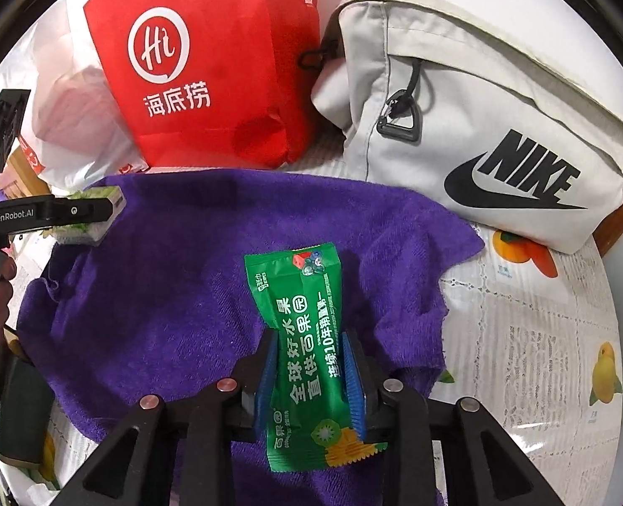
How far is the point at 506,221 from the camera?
0.172 metres

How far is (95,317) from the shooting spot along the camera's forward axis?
15.7 centimetres

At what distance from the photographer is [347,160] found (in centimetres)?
22.8

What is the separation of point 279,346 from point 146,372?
4.12 inches

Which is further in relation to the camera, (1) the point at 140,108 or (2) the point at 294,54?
(1) the point at 140,108

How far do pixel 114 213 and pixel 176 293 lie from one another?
0.087m

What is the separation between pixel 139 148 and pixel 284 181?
24.7 cm

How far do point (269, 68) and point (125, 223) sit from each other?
204mm

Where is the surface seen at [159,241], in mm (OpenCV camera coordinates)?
(-134, -12, 200)

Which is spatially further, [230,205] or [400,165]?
[230,205]

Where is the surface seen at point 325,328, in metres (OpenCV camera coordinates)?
(0.006, 0.036, 0.118)

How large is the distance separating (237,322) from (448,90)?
0.209 metres

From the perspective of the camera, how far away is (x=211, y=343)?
0.474 ft

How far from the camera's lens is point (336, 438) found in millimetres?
91

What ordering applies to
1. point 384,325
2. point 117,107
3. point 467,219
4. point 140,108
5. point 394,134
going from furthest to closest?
point 117,107 → point 140,108 → point 467,219 → point 394,134 → point 384,325

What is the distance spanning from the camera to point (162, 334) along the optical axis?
0.490 ft

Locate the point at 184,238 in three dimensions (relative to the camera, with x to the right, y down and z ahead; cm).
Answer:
(-10.7, -1.3, 19.9)

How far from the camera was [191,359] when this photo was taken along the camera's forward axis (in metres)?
0.139

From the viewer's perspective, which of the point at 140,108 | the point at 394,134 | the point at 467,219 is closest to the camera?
the point at 394,134

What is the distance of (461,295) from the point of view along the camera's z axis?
0.529ft

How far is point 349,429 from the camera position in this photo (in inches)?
3.68

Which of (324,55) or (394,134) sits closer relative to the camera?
(394,134)

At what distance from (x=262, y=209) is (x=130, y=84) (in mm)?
222
